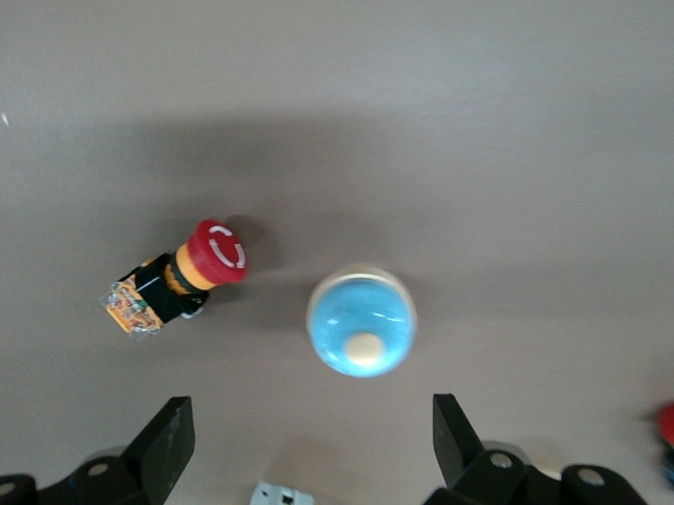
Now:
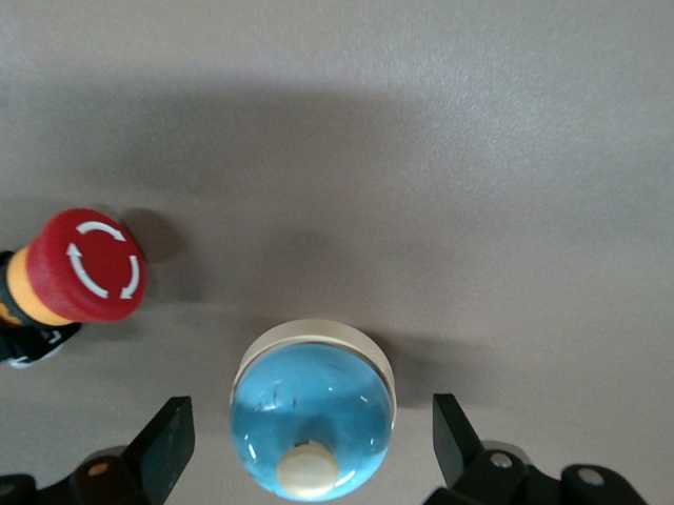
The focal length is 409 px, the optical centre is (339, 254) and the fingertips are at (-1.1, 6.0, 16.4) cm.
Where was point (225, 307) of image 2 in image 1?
[296, 269]
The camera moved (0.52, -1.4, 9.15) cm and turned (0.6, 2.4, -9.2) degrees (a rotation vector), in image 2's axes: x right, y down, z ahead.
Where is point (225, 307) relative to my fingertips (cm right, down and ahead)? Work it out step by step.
In image 1: (296, 269)
Lens distortion: small
With the camera's turn undone = (296, 269) rotated by (-0.6, -2.4, 9.2) degrees = (276, 265)
Shift in x = 276 - 225 = 51 px
Pixels from centre = 276 - 339 = -63 px
Depth = (focal length · move right - pixels from centre · move ahead) / shift = (409 · 0.52 - (-63) · 9.15) / 51 = (212.68 - (-576.45)) / 51 = 789.13 / 51 = 15.5 cm
Right of the camera = (x - centre x) · depth / focal length = (225 - 339) · 15.5 / 409 = -4.3 cm
Down from the camera = (y - centre y) · depth / focal length = (307 - 254) · 15.5 / 409 = 2.0 cm
Offset = (right, down, depth) - fingertips = (-4.3, 2.0, 15.5) - (-1.1, 6.0, 16.4) = (-3.2, -4.0, -0.9) cm
Between the fingers? no
